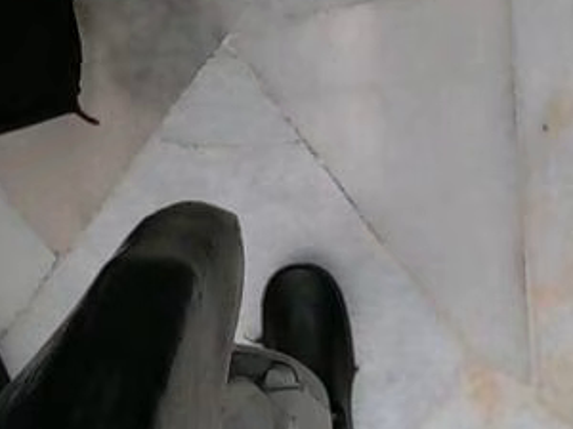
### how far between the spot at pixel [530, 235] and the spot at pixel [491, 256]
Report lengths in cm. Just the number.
3.8

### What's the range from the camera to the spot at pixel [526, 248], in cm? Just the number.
66.7

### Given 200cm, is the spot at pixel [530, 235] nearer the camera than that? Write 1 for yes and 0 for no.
1

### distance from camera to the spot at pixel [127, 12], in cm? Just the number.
68.9

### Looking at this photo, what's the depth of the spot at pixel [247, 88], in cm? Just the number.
68.2

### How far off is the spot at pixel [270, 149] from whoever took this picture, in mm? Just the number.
682

